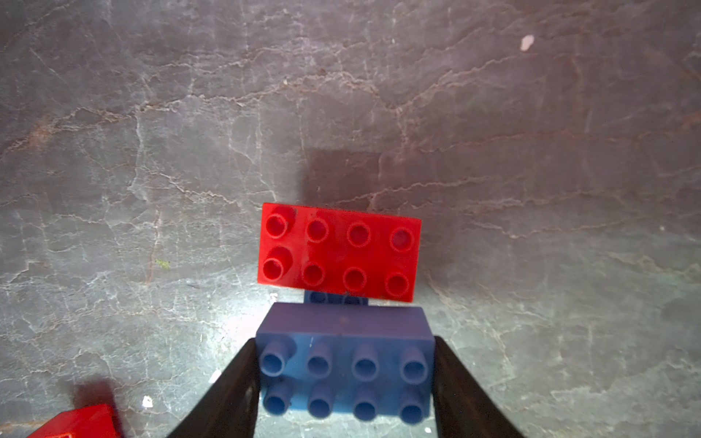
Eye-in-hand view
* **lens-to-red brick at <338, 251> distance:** 10 cm
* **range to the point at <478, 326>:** 13 cm
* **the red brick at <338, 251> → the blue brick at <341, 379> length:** 4 cm
